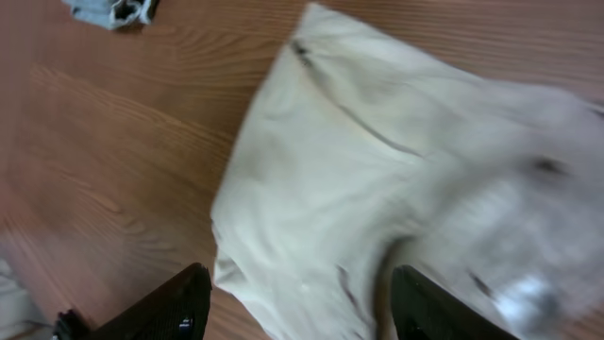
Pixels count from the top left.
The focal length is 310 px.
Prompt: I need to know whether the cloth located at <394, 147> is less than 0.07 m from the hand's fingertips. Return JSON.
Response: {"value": false}

